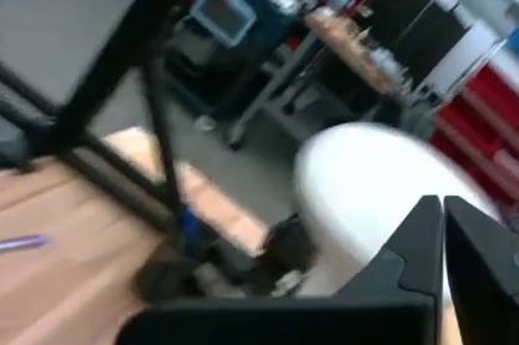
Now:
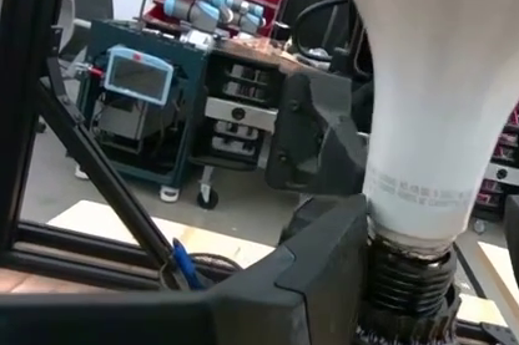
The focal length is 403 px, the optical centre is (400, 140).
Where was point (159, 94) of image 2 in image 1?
[233, 35]
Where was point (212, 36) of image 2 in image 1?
[299, 3]
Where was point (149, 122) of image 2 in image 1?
[216, 55]
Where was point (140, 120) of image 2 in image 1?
[209, 50]
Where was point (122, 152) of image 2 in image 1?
[183, 72]
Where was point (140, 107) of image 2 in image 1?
[214, 40]
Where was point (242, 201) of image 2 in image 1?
[264, 155]
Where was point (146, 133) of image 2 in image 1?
[209, 63]
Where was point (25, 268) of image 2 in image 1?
[76, 169]
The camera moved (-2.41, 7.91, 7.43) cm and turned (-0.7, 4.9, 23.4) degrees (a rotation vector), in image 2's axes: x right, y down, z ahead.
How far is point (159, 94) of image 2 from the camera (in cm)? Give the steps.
Same point in image 1: (233, 35)
Lens distortion: small
With the camera's turn undone = (233, 35) rotated by (0.7, -4.9, -23.4) degrees = (161, 111)
Shift in y = 111 - 94 = 17 px
Pixels from centre = 111 - 140 = -29 px
Depth = (focal length · move down - pixels from centre · move ahead) / shift = (403 · 7.91 - (-29) · 7.43) / 17 = (3187.73 - (-215.47)) / 17 = 3403.2 / 17 = 200.2 cm
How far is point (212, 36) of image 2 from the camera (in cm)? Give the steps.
Same point in image 1: (299, 3)
Lens distortion: small
With the camera's turn undone = (299, 3) rotated by (0.7, -4.9, -23.4) degrees = (213, 54)
Shift in y = 54 - 36 = 18 px
Pixels from centre = 54 - 140 = -86 px
Depth = (focal length · move down - pixels from centre · move ahead) / shift = (403 · 7.91 - (-86) · 7.43) / 18 = (3187.73 - (-638.98)) / 18 = 3826.71 / 18 = 212.6 cm
